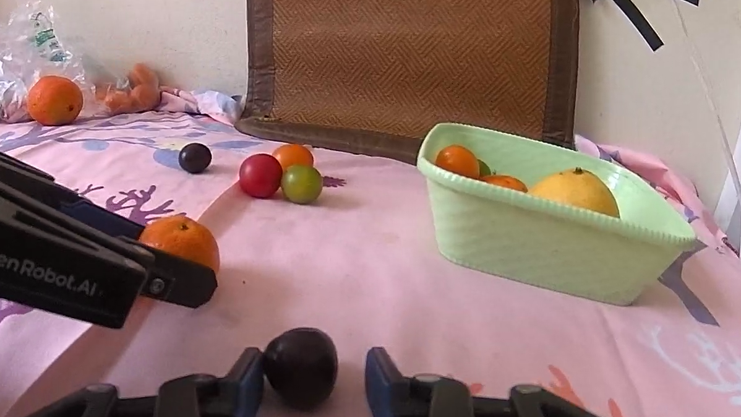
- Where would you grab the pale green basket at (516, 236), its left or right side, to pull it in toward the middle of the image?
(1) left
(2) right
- 1
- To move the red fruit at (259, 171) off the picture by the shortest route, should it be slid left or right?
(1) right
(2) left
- 2
